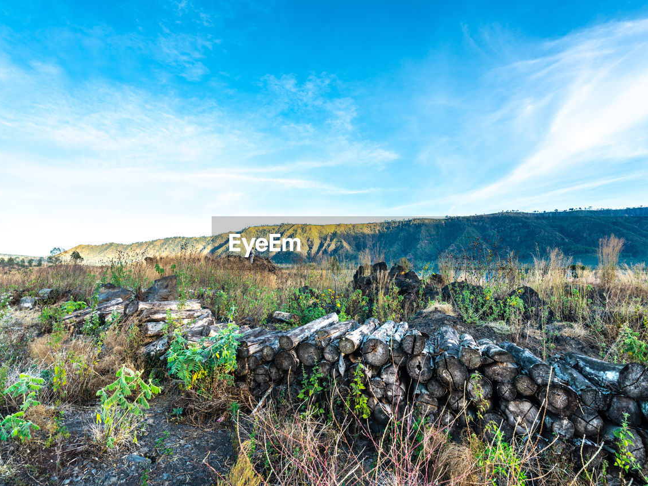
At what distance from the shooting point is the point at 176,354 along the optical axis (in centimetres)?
328

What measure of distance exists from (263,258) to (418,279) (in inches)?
350

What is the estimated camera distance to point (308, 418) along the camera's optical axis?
2.66m

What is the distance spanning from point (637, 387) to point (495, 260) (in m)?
5.96

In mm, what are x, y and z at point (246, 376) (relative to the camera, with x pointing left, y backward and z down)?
(932, -3569, 1611)

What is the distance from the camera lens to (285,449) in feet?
8.03

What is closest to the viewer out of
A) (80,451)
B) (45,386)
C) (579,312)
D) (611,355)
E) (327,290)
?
(80,451)

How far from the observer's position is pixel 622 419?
2.31 metres

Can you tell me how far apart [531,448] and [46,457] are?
3906 millimetres

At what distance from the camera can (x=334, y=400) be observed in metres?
3.15

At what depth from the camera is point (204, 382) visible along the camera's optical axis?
3.39m

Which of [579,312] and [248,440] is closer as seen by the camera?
[248,440]

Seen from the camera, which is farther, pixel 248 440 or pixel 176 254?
pixel 176 254

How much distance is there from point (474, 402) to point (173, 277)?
23.0 feet

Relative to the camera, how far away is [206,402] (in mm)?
3238

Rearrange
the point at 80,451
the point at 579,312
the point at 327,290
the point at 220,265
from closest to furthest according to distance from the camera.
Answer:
the point at 80,451
the point at 579,312
the point at 327,290
the point at 220,265

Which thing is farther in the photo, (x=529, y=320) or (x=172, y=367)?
(x=529, y=320)

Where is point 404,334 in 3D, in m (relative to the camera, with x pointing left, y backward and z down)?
(-0.89, -3.30, 1.02)

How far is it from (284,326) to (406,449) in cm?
422

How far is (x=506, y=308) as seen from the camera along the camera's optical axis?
5692 millimetres

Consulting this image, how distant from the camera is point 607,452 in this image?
2338mm

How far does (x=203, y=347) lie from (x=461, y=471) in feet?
9.33

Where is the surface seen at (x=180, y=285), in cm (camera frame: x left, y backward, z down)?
(354, -730, 106)
